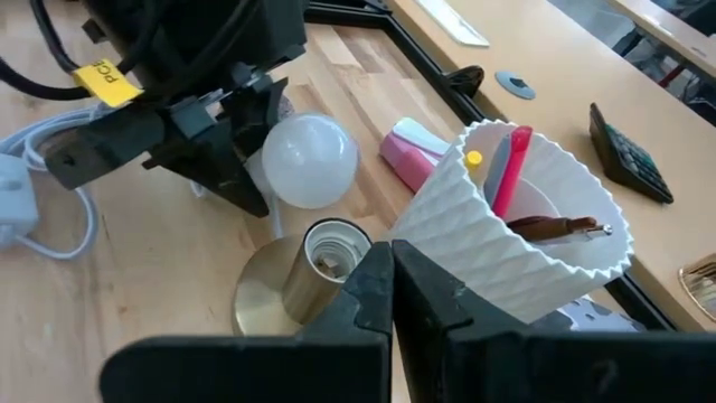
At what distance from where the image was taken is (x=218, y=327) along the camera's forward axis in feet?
0.710

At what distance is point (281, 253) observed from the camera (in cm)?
25.3

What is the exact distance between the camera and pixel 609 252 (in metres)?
0.206

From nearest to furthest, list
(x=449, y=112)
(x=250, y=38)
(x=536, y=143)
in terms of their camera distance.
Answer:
(x=250, y=38)
(x=536, y=143)
(x=449, y=112)

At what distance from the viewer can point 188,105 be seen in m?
0.193

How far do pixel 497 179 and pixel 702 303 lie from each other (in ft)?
1.165

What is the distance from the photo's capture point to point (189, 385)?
0.114ft

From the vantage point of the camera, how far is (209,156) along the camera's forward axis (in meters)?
0.208

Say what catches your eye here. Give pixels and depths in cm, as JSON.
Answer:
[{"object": "white ribbed cup", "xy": [470, 241], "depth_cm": 19.0}, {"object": "brass lamp socket", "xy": [319, 260], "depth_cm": 19.0}]

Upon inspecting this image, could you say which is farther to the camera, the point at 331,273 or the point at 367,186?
the point at 367,186

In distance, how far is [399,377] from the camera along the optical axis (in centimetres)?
23.5

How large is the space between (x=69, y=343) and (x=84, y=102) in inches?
7.60

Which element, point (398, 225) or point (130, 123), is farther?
point (398, 225)

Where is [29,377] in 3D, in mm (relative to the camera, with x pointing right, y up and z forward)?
(-158, -86, 173)

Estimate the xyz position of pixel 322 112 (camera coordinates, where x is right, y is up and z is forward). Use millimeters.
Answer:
(-37, 92, 379)

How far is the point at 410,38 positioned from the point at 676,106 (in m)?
0.776

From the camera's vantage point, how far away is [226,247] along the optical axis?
249 mm

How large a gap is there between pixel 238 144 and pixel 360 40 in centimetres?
32.3
